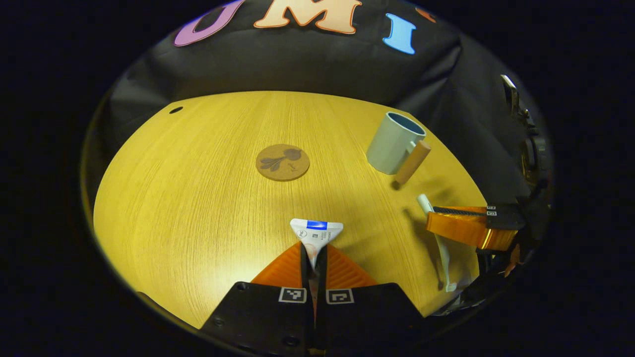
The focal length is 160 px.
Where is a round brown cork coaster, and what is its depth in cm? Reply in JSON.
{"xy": [283, 159], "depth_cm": 22.9}
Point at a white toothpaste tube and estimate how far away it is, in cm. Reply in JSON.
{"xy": [316, 232], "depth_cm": 13.7}
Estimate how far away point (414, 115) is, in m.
0.651
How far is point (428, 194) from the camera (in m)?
0.245
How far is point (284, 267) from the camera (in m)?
0.097
